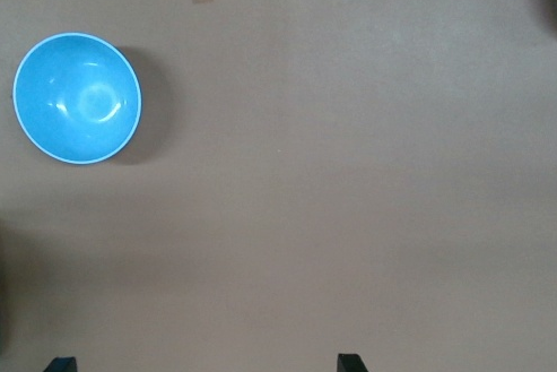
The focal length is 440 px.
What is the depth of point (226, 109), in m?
0.514
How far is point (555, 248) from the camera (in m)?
0.546
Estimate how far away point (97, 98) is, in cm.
50.4
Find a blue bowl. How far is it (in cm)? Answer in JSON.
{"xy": [77, 91], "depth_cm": 50.1}
